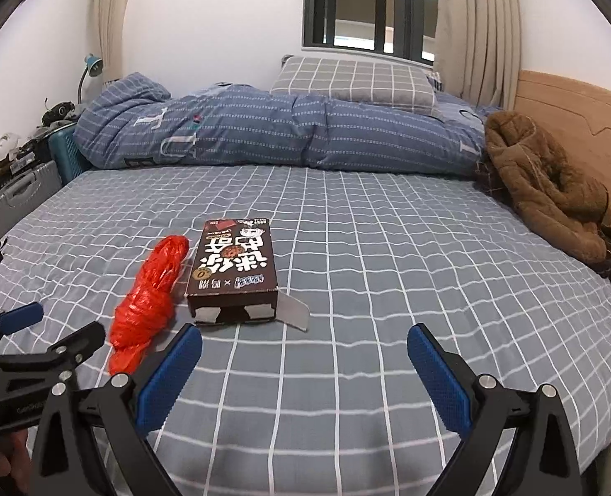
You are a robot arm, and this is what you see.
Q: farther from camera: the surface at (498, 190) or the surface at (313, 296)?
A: The surface at (498, 190)
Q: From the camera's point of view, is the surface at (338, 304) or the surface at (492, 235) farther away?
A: The surface at (492, 235)
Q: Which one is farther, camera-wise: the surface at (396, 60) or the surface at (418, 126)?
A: The surface at (396, 60)
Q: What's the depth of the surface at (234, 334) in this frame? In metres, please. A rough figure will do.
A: 0.24 m
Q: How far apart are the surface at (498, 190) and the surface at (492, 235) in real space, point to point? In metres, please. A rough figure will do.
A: 0.33 m
